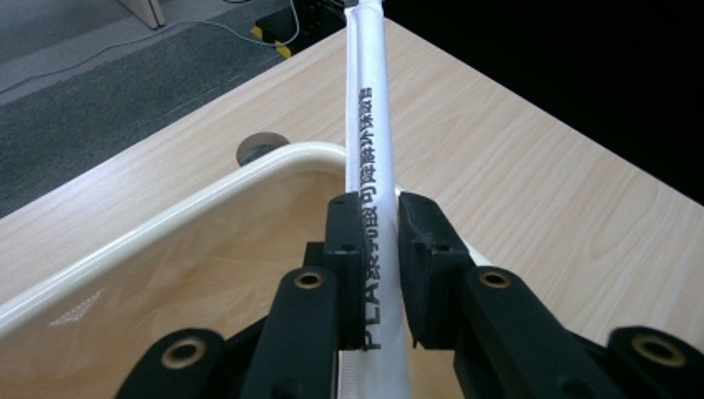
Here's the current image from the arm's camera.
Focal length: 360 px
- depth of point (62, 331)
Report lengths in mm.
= 110
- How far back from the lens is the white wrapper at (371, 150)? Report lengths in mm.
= 120
